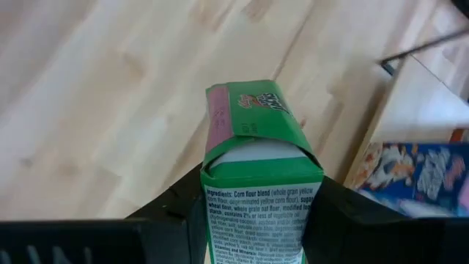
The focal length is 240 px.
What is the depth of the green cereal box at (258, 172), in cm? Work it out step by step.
Physical size ≈ 3.7 cm
Edges: (201, 172), (322, 172)
Size in pixels = 322 - 201 = 121 px
Distance = focal length × physical size / size in pixels = 240 × 3.7 / 121 = 7.3 cm
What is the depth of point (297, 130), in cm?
8.1
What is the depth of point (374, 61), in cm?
38.2
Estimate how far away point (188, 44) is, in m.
0.300
